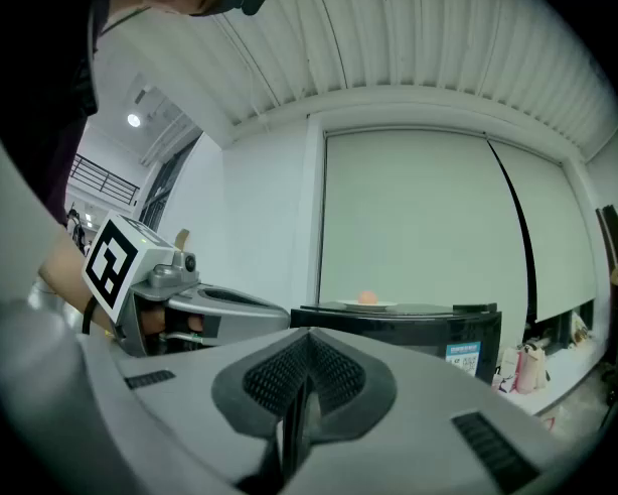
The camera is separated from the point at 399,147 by 111.4cm.
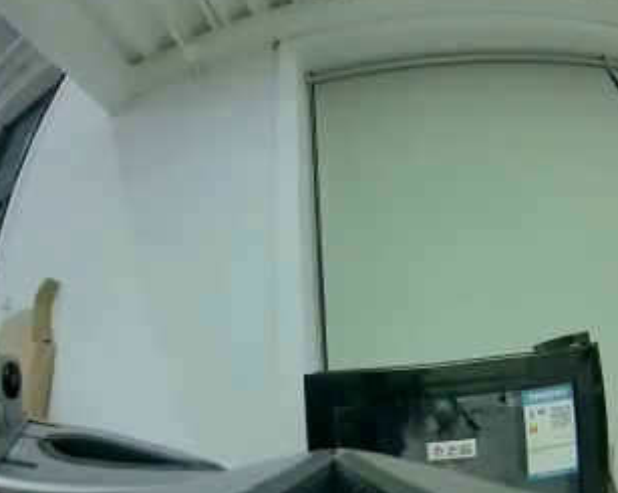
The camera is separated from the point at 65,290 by 134.6cm.
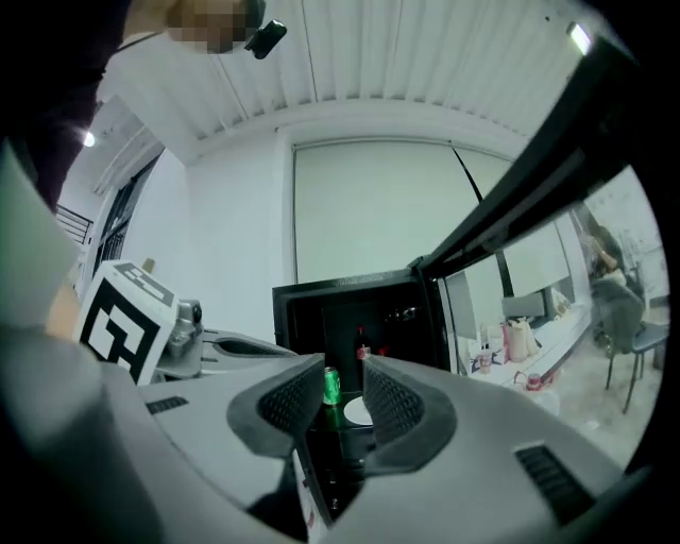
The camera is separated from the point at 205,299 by 85.8cm.
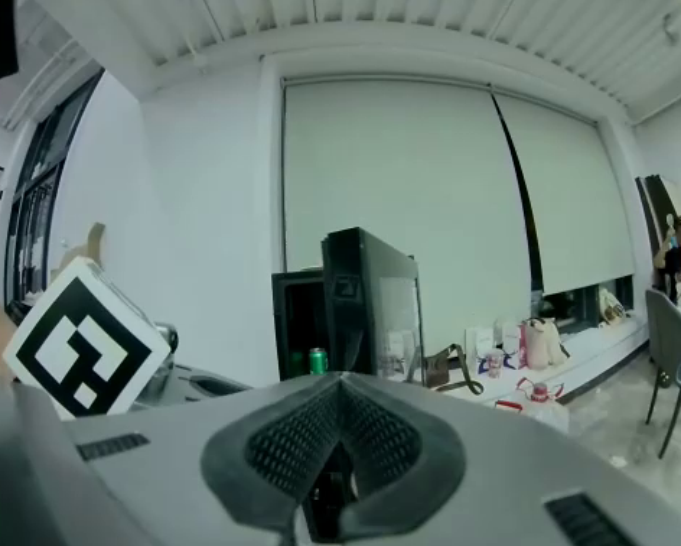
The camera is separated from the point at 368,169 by 132.5cm.
